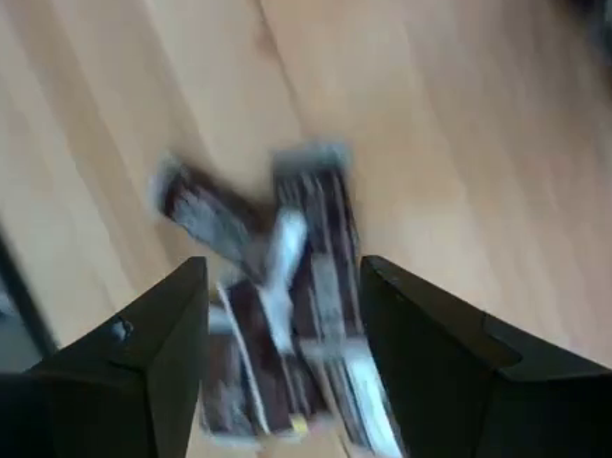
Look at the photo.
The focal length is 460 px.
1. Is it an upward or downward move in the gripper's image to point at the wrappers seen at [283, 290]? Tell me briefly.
The answer is down.
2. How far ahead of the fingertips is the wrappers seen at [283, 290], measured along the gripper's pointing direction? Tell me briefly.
That'd be 0.066 metres.
